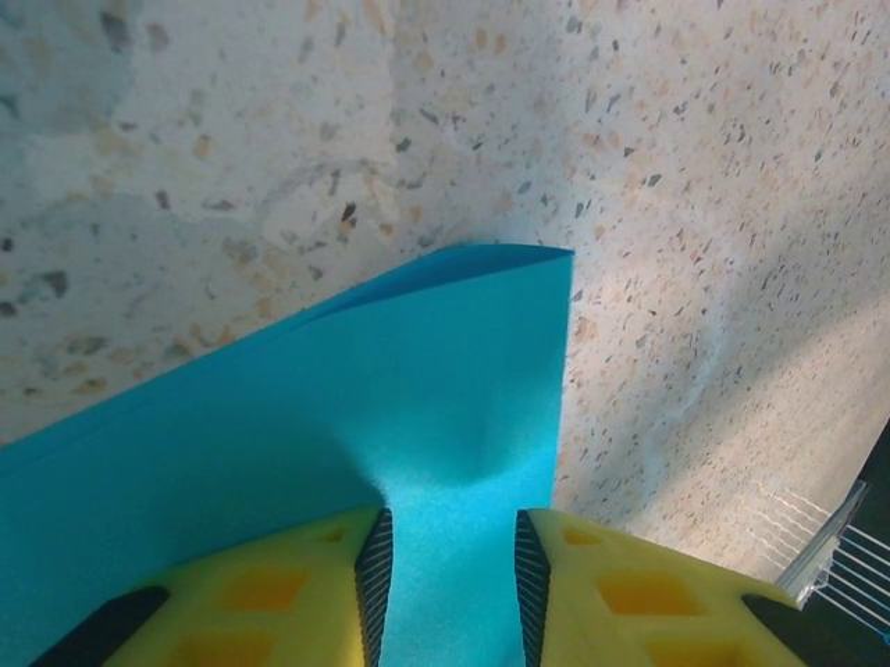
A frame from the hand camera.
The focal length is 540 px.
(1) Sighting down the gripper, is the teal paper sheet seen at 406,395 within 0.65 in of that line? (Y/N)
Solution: N
